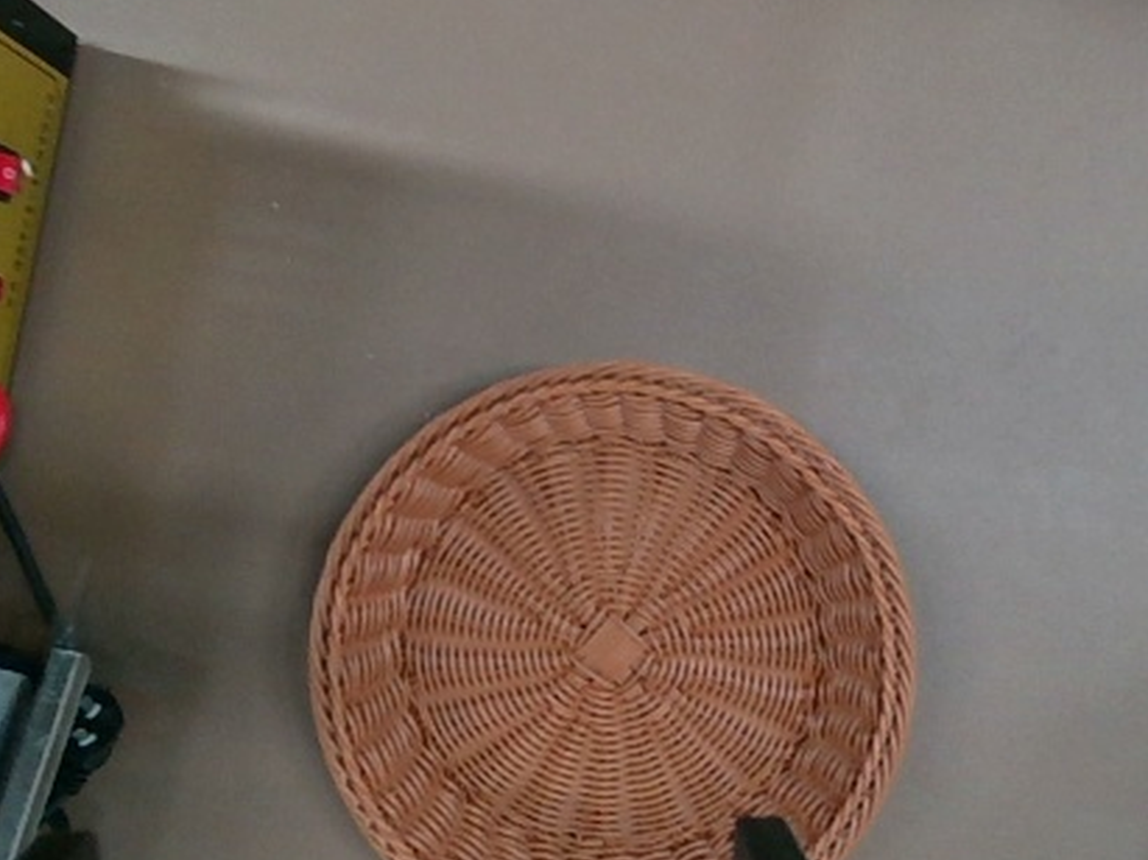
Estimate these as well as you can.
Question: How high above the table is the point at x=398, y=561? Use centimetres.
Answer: 3.0 cm

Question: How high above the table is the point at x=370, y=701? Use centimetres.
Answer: 3.5 cm

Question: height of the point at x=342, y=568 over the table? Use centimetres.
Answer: 5.5 cm

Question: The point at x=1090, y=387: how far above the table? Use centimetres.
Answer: 0.0 cm

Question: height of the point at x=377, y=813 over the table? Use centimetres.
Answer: 5.1 cm

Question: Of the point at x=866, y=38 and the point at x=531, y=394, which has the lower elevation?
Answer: the point at x=866, y=38

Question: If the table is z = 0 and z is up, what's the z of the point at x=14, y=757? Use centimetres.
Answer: 7.2 cm

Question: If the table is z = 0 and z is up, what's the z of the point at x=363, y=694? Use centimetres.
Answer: 3.9 cm

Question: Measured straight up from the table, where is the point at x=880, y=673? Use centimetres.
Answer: 5.3 cm

